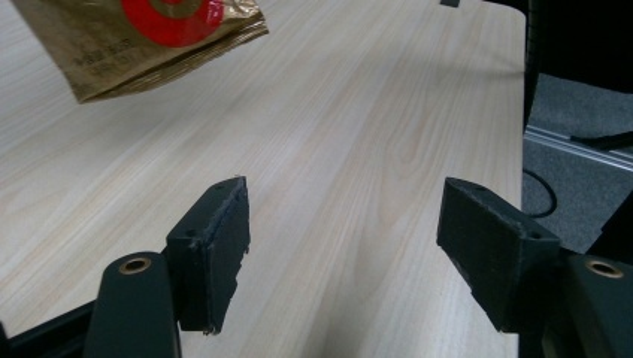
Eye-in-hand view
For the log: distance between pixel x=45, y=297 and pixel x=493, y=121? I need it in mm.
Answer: 281
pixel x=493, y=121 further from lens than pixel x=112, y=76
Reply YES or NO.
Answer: YES
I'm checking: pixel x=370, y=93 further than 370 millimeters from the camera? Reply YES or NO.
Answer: NO
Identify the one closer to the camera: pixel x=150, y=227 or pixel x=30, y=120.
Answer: pixel x=150, y=227
